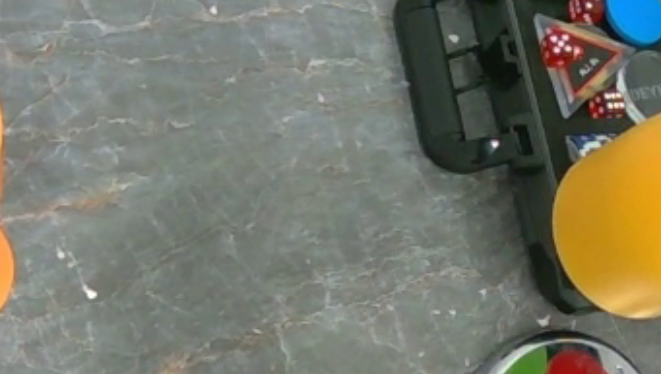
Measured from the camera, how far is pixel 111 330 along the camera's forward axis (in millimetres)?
454

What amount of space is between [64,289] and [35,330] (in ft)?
0.080

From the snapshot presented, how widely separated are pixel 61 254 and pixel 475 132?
9.79 inches

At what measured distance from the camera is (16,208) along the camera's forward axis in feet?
1.526

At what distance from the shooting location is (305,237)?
0.501 m

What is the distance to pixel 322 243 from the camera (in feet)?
1.649

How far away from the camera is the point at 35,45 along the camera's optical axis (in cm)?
50.0

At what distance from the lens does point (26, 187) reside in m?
0.470

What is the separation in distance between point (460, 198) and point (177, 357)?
200mm

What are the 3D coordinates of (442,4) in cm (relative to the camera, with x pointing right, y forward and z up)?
(7.6, 56.4, 11.8)

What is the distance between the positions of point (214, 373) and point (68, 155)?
0.137m

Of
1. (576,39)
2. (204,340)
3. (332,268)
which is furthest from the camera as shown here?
(576,39)

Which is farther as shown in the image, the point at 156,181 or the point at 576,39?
the point at 576,39

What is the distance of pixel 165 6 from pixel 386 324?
22.4cm

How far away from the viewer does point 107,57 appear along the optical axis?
0.510 metres

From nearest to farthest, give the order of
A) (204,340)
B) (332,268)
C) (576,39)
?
1. (204,340)
2. (332,268)
3. (576,39)

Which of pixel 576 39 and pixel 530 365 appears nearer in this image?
pixel 530 365

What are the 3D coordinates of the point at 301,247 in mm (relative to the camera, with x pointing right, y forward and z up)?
(-15, 498, -35)

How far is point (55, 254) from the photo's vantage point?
461mm

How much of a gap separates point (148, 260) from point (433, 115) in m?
0.192

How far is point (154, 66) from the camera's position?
20.25 inches

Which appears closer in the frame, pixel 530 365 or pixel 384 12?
pixel 530 365

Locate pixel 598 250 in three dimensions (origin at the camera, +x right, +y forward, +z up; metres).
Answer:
(0.105, 0.317, -0.024)
